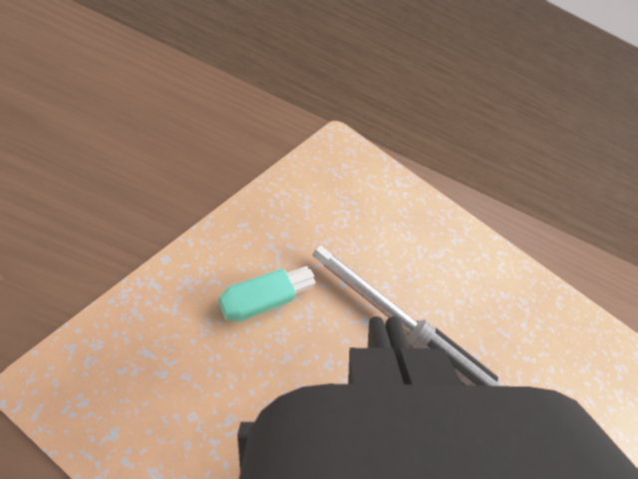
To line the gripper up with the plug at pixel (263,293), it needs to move 6 centimeters to the left.
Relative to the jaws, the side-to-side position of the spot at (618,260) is 24 centimeters to the right.
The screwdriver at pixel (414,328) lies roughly 5 centimeters from the fingertips.
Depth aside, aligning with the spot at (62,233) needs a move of 17 centimeters to the left and 4 centimeters up.
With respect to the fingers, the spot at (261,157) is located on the left.
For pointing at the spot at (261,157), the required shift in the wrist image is up.
